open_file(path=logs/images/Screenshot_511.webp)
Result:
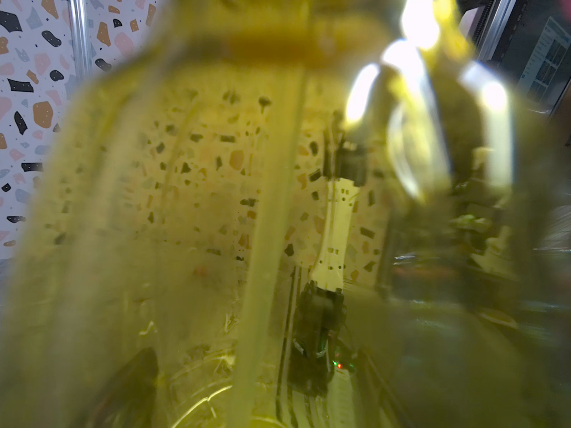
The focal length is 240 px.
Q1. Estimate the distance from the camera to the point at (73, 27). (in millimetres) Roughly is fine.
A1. 617 millimetres

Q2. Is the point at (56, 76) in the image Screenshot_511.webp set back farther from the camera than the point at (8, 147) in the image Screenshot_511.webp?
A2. yes

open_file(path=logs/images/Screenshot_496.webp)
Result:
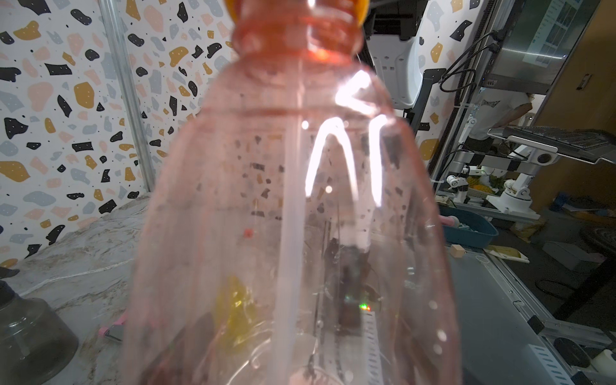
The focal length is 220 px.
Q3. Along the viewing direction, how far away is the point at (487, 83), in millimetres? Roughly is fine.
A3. 432 millimetres

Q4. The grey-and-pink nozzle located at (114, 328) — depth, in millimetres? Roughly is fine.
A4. 406 millimetres

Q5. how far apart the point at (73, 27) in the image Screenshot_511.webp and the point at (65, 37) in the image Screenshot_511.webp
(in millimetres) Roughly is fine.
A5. 34 millimetres

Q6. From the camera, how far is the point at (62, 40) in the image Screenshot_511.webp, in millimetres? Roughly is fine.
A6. 604 millimetres

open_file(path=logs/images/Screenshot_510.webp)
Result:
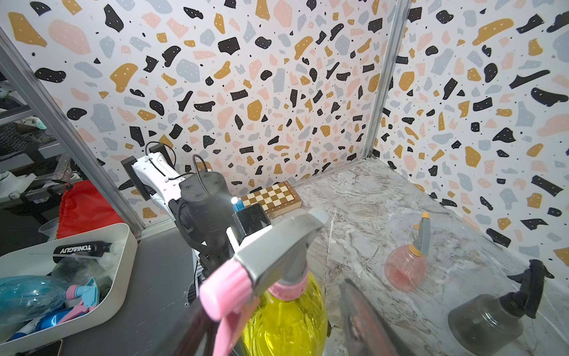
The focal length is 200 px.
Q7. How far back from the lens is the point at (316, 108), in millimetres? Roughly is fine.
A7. 763 millimetres

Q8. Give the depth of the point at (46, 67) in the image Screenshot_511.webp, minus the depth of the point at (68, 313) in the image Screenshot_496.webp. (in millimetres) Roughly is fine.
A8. 154 millimetres

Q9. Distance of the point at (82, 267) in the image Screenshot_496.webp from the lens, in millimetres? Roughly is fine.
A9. 514 millimetres

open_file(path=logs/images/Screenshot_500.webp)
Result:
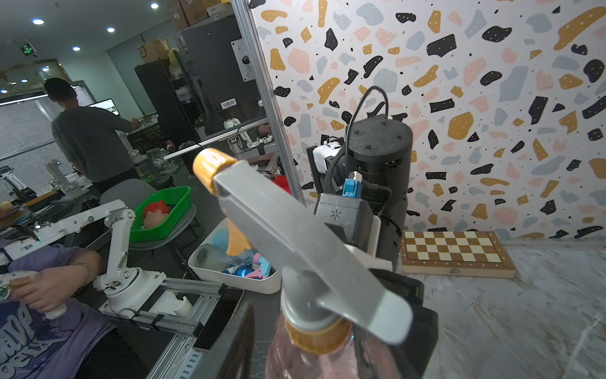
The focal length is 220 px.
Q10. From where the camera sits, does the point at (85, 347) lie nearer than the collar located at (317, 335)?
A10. no

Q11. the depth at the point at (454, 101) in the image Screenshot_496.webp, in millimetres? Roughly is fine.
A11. 573 millimetres

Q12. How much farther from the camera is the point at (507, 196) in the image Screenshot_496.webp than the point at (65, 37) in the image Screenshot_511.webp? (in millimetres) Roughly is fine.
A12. 398 millimetres

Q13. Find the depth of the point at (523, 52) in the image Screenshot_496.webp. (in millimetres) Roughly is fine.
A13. 422 millimetres

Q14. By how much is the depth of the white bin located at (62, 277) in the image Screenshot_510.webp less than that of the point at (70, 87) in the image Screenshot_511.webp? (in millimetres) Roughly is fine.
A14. 143 millimetres

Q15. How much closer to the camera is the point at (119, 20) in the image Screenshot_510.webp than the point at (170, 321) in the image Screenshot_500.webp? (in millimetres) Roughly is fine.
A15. 214 millimetres

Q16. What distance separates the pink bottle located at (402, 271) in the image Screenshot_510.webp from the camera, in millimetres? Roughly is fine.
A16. 486 millimetres

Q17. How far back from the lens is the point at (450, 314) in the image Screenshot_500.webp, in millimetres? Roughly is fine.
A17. 497 millimetres

